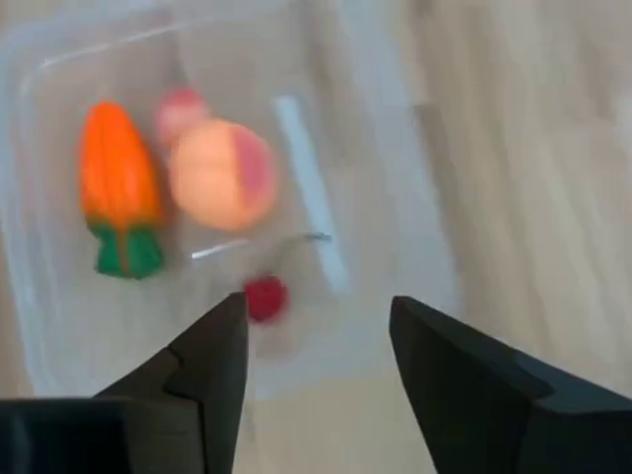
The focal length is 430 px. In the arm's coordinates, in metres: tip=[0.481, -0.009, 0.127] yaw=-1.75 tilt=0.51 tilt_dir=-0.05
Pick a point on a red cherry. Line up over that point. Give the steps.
Red cherry: pixel (266, 290)
Going straight down, the gripper lands at: (309, 306)
Offset right in the image ≈ -0.023 m
Offset up in the image ≈ 0.008 m
Image right, in the arm's axes = (cos(yaw), sin(yaw)) = (cos(-1.75), sin(-1.75)) = (-0.178, -0.984)
Image up, in the arm's axes = (-sin(yaw), cos(yaw)) = (0.984, -0.178)
Move = offset right × image right + offset up × image up = -0.023 × (-0.178, -0.984) + 0.008 × (0.984, -0.178) = (0.012, 0.021) m
Target = tip + move = (0.481, -0.009) + (0.012, 0.021) = (0.493, 0.012) m
Distance to move = √(0.012² + 0.021²) = 0.024 m
Lined up to begin with (within 0.02 m)? 0.024 ≥ 0.02, so no
